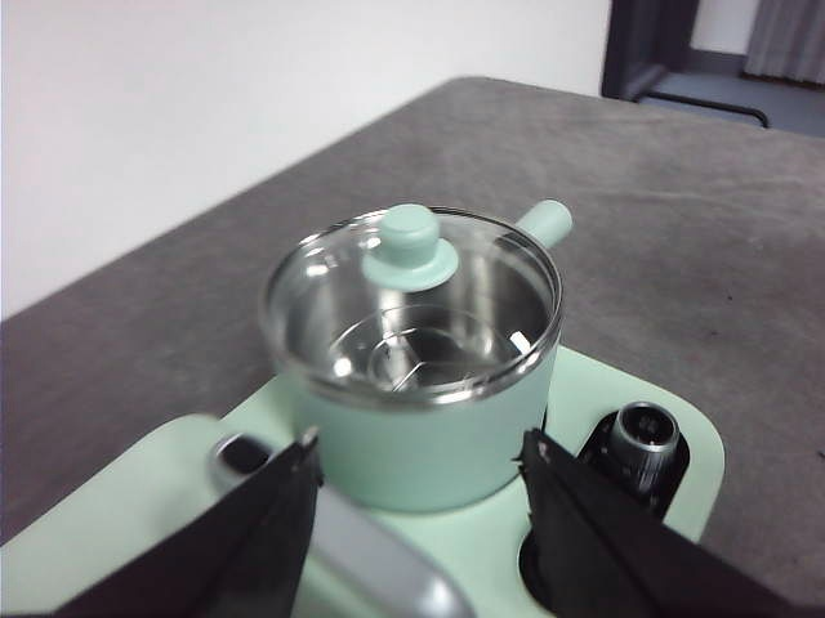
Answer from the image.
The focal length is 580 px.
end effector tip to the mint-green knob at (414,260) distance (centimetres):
17.2
